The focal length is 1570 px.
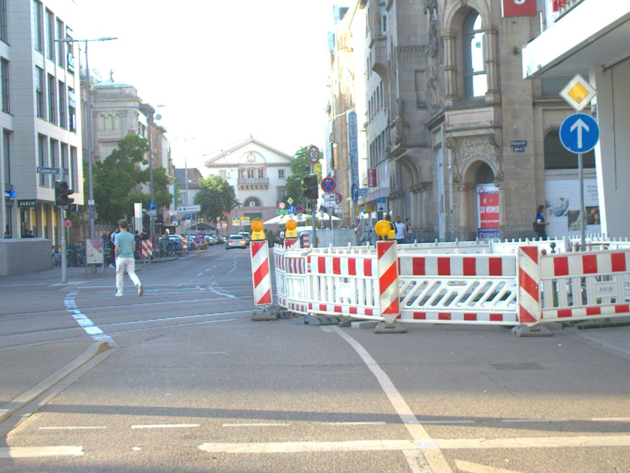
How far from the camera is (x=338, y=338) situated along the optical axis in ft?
67.4

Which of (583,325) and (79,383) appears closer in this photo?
(79,383)

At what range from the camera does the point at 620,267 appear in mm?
21027

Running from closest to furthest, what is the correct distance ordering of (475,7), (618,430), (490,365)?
(618,430) < (490,365) < (475,7)

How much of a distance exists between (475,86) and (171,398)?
131 ft

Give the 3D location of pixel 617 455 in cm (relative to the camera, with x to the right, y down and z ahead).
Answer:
(195, 140, 1016)

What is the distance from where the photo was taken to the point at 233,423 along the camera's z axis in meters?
12.0

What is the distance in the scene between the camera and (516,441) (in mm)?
10849

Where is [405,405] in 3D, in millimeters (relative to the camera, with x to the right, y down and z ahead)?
(747, 1385, 12972)

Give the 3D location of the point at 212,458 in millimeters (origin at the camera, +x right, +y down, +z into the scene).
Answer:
(-661, 1426, 10166)

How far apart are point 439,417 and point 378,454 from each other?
205 cm

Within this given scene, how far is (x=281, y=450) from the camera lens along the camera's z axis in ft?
34.4

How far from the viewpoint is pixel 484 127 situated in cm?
5175

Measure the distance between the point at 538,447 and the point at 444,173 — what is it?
52.5 meters

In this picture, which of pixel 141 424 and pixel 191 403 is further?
pixel 191 403

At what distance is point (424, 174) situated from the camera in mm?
68163

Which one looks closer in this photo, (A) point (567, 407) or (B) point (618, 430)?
(B) point (618, 430)

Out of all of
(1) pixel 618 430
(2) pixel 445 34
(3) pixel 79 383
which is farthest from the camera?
(2) pixel 445 34

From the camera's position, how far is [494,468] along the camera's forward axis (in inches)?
382

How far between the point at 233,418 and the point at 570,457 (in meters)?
3.22

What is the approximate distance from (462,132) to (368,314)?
3030 cm

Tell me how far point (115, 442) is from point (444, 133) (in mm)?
52437

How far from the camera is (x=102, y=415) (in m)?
12.6
